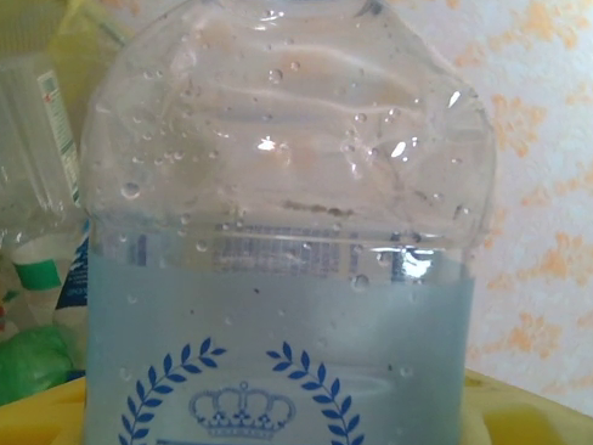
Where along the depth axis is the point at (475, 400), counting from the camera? 7.6 cm
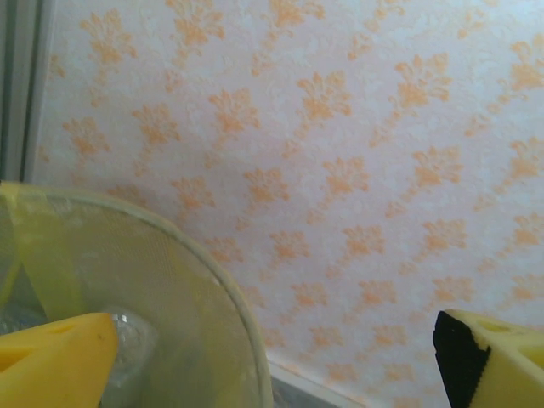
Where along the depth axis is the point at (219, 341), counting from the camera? 25.9 cm
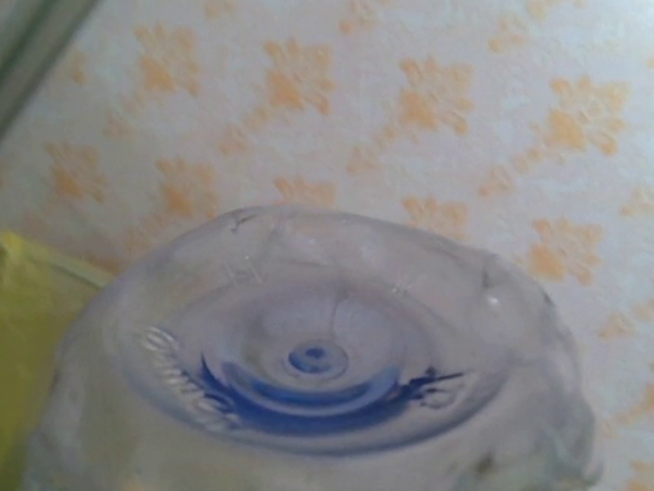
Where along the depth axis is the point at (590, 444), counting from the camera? 46.0 cm
